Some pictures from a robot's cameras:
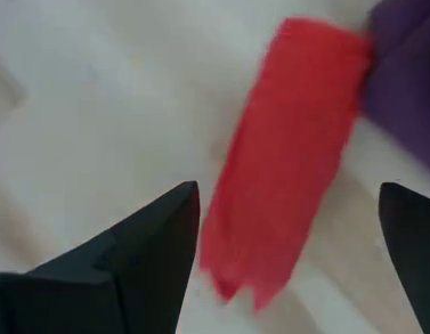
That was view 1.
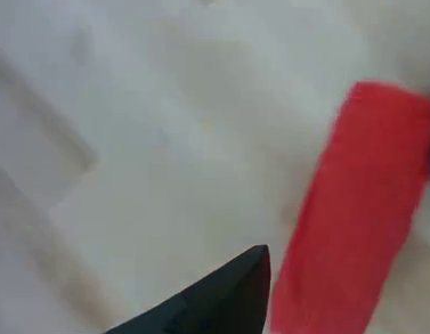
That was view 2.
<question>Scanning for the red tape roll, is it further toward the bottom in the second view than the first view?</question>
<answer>yes</answer>
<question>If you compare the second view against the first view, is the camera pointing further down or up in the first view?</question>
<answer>down</answer>
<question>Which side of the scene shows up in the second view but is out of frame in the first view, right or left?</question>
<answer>left</answer>
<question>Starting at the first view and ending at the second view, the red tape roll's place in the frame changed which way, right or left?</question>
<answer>right</answer>
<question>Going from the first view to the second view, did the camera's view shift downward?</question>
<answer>no</answer>
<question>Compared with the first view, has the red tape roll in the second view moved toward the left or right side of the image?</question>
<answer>right</answer>
